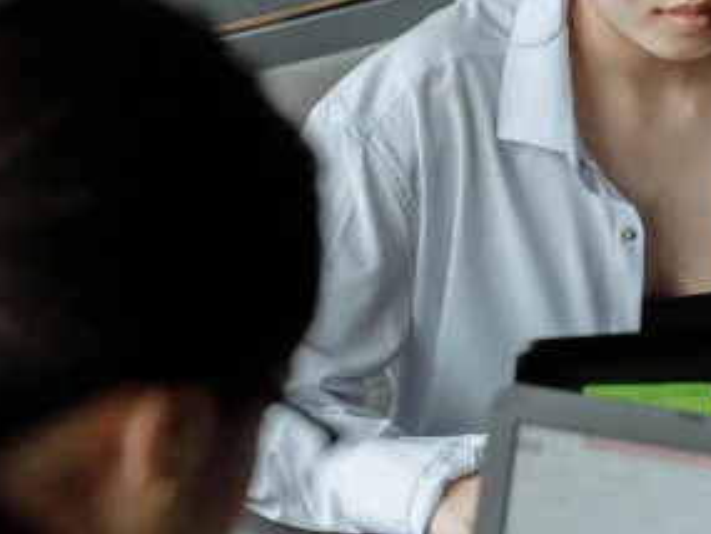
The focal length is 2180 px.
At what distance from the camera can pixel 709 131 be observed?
1752mm

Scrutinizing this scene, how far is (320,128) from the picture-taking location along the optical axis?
66.0 inches

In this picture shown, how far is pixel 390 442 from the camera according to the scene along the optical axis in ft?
4.81

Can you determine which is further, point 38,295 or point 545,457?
point 545,457

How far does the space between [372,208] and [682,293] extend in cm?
26

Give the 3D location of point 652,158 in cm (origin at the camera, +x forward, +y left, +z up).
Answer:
(174, -24, 9)

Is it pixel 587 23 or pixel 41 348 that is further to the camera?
pixel 587 23

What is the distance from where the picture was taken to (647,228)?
172 cm

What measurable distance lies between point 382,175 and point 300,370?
0.16m

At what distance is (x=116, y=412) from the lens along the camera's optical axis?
2.65 ft

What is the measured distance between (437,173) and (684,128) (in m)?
0.21

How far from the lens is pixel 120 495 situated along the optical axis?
0.83m

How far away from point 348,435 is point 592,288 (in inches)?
11.1

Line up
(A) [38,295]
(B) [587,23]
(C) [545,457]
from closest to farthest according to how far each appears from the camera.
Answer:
(A) [38,295], (C) [545,457], (B) [587,23]

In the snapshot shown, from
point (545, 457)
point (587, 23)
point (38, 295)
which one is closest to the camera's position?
point (38, 295)

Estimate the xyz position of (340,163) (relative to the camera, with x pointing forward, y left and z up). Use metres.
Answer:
(1.66, 0.01, 0.08)

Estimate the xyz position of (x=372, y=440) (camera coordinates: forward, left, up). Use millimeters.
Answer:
(1474, -12, -117)

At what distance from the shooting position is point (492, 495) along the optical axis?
3.29 feet

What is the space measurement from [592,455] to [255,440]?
0.17 m

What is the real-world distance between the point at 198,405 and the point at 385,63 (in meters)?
0.91

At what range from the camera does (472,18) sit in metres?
1.76

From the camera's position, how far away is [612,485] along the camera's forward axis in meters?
0.99
